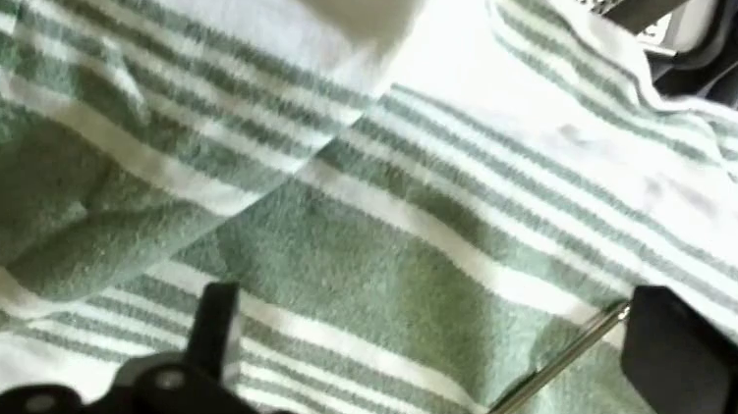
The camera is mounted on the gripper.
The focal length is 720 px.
### Which of the spot at (14, 175) and the cloth @ (346, 261) is at the front, depth-wise? Not visible? Then just say 'NOT_FOUND'.
the spot at (14, 175)

### How far away from the viewer does the spot at (448, 67) sit?
27.1 cm

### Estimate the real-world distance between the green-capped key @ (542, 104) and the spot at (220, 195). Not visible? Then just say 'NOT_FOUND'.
NOT_FOUND

